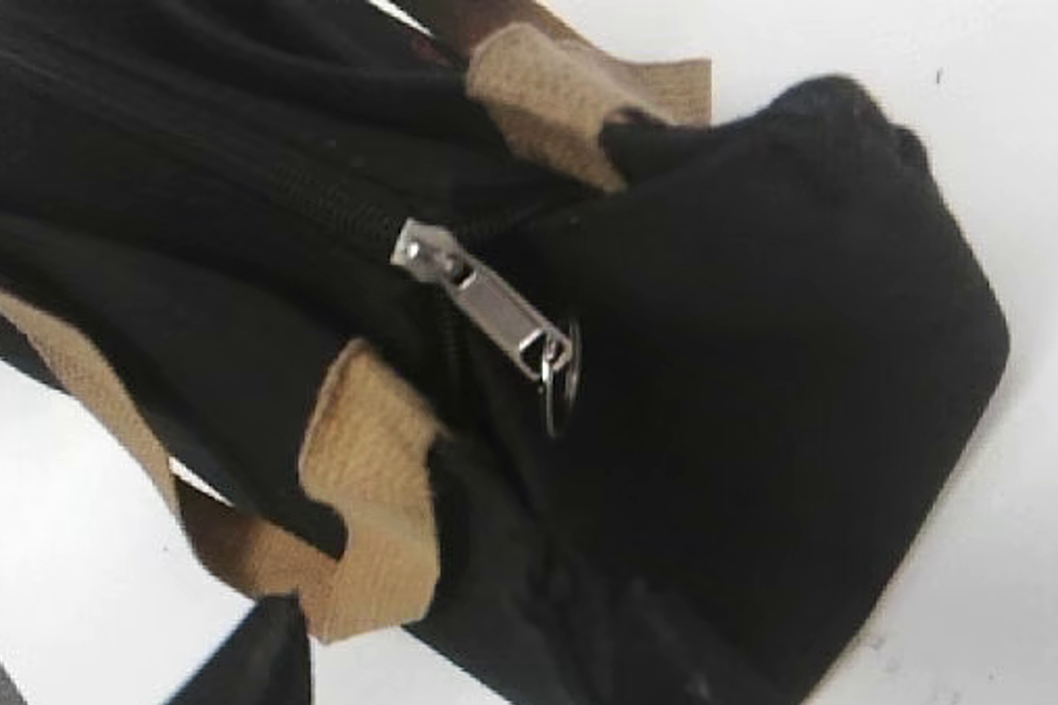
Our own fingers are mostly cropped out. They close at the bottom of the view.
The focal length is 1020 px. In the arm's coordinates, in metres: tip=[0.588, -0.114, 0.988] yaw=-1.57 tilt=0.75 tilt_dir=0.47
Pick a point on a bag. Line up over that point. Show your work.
Bag: at (382, 217)
Where the gripper would land: (718, 687)
Error right in the image ≈ -0.027 m
Error up in the image ≈ 0.079 m
Image right, in the arm's axes = (cos(yaw), sin(yaw)) = (cos(-1.57), sin(-1.57)) = (0.001, -1.000)
Image up, in the arm's axes = (-sin(yaw), cos(yaw)) = (1.000, 0.001)
Move = error right × image right + error up × image up = -0.027 × (0.001, -1.000) + 0.079 × (1.000, 0.001) = (0.079, 0.027) m
New position = tip + move = (0.588, -0.114) + (0.079, 0.027) = (0.667, -0.087) m
Distance to move = √(0.079² + 0.027²) = 0.083 m
Lined up to begin with (within 0.02 m)? 0.083 ≥ 0.02, so no
